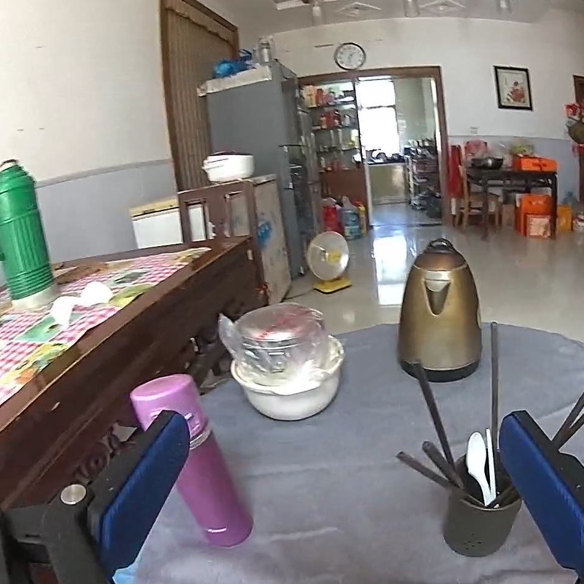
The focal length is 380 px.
the kettle at [439, 332]/the purple flask farther from lens: the kettle
object width the kettle at [439, 332]: 135 mm
length (the kettle at [439, 332]): 245 mm
the white bowl at [220, 168] camera range: 2191 mm
the dark grey utensil holder camera distance: 306 mm
direct distance the dark grey utensil holder at [473, 530]–the white bowl at [220, 168]: 2352 mm
